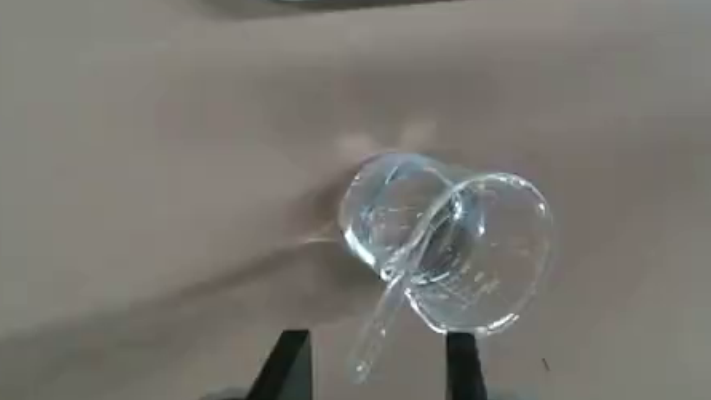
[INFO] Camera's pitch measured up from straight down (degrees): 25 deg
